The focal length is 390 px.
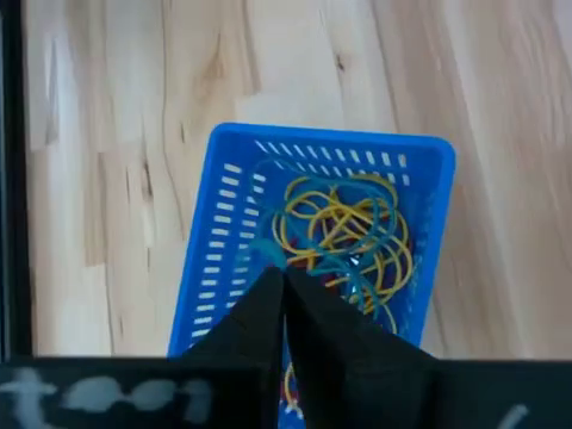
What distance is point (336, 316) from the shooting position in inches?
2.99

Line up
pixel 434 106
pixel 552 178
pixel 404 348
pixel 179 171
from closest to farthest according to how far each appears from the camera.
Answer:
1. pixel 404 348
2. pixel 552 178
3. pixel 434 106
4. pixel 179 171

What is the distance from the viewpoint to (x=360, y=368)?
0.188 feet

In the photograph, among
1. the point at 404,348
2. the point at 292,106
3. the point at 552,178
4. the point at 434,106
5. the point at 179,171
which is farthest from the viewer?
the point at 179,171

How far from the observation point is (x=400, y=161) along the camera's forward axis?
17.4 centimetres

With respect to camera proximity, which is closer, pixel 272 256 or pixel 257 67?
pixel 272 256

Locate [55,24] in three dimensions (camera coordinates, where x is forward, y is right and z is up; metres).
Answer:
(0.345, -0.218, 0.180)

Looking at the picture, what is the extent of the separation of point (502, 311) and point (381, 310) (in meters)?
0.055

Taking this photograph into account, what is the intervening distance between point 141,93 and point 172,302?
0.162 m

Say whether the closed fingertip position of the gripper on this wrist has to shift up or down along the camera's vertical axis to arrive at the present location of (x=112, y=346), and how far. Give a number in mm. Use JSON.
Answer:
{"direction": "down", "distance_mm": 80}

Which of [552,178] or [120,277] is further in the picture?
[120,277]

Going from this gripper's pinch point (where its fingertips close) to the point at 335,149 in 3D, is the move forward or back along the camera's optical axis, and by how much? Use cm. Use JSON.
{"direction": "forward", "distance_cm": 7.0}

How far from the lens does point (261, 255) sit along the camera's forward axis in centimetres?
23.2

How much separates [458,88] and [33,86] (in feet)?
1.194

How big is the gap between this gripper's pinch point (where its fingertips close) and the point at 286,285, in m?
0.016

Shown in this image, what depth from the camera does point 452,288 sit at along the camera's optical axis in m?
0.200

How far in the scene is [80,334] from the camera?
29.5cm

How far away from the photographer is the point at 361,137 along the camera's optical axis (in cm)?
16.6

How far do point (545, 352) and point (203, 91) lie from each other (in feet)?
0.810

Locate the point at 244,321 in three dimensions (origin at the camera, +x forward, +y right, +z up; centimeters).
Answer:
(7.2, -0.8, -2.0)

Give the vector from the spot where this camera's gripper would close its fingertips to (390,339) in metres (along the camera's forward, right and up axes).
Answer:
(-0.042, 0.018, -0.001)

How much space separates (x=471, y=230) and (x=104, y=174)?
10.34 inches

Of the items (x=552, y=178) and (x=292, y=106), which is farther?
(x=292, y=106)

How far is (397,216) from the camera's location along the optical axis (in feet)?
0.669

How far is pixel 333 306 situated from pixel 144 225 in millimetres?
230

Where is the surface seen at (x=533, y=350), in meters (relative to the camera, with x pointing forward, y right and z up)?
(0.185, 0.113, -0.063)

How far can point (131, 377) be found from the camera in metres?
0.034
